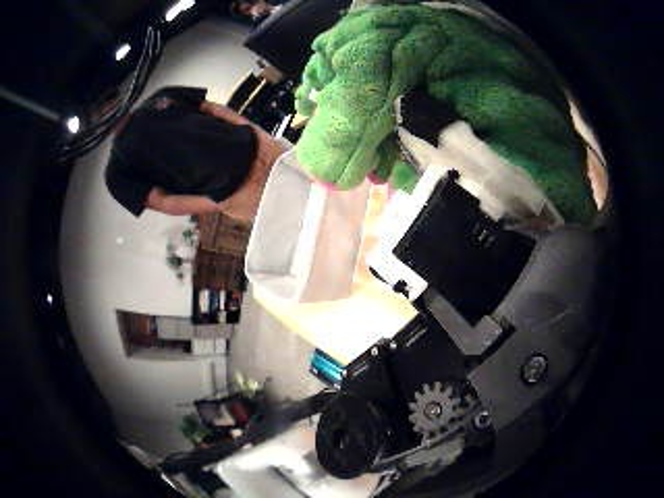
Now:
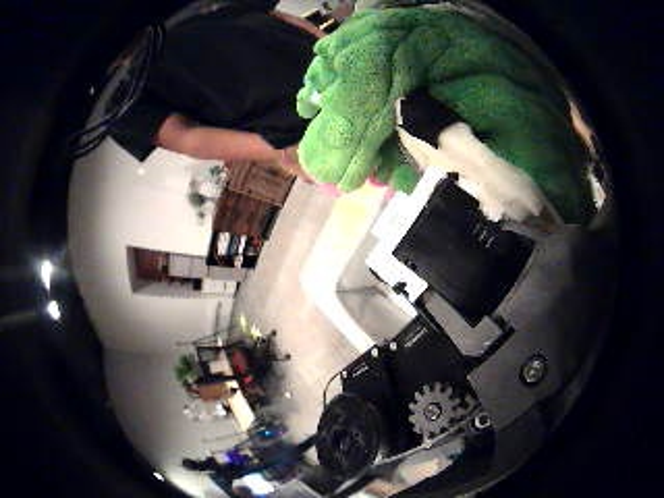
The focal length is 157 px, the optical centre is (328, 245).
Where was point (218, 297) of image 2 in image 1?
[210, 358]
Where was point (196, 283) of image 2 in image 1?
[185, 345]
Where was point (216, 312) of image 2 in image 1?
[211, 373]
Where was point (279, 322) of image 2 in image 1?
[271, 370]
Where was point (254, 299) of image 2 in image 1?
[244, 352]
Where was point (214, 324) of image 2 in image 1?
[211, 386]
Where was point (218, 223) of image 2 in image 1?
[197, 281]
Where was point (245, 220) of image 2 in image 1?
[222, 276]
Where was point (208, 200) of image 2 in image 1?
[185, 261]
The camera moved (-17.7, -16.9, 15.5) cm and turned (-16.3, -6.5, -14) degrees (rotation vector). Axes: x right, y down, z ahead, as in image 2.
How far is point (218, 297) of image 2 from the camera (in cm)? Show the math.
Match in image 1: (210, 358)
Lens distortion: too large to triangulate
Depth by eye: about 285.0 cm
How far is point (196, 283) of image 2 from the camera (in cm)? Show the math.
Match in image 1: (185, 345)
Lens distortion: too large to triangulate
Depth by eye: about 243.4 cm
